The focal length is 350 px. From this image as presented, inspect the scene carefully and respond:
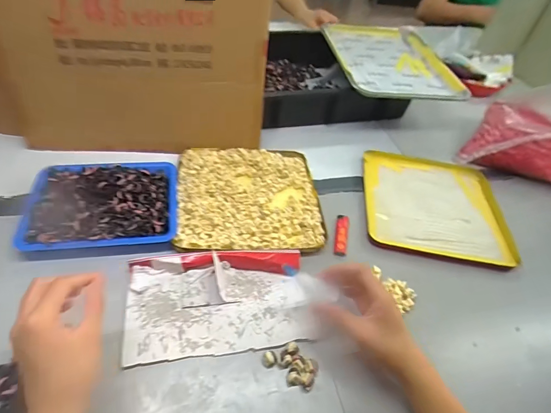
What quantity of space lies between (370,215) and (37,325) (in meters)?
0.49

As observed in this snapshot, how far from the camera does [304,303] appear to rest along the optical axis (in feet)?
1.53

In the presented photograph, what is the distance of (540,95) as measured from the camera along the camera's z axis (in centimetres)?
76.0

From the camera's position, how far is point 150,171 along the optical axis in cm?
57.2

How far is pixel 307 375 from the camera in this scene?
40.0 cm

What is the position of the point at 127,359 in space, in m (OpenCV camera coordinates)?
(-0.170, 0.175, 0.387)

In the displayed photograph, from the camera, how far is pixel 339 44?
85.9 cm

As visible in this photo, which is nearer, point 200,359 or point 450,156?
point 200,359

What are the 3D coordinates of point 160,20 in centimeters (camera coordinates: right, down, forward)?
(-17.6, -28.3, 51.8)

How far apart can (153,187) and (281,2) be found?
900mm

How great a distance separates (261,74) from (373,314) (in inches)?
16.57

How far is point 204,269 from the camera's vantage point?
0.48m

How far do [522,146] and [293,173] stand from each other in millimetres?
459

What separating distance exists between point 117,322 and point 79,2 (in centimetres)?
44.6

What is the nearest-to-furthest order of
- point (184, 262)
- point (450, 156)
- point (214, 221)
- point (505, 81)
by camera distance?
point (184, 262) → point (214, 221) → point (450, 156) → point (505, 81)

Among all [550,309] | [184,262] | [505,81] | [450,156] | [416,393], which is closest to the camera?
[416,393]

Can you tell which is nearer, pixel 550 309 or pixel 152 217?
pixel 152 217

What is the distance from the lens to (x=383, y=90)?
719 mm

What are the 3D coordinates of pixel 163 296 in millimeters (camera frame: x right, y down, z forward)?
(-148, 119, 451)

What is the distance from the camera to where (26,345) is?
27.0cm

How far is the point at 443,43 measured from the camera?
39.89 inches

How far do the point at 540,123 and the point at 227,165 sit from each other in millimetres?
637

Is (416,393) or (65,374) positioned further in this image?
(416,393)
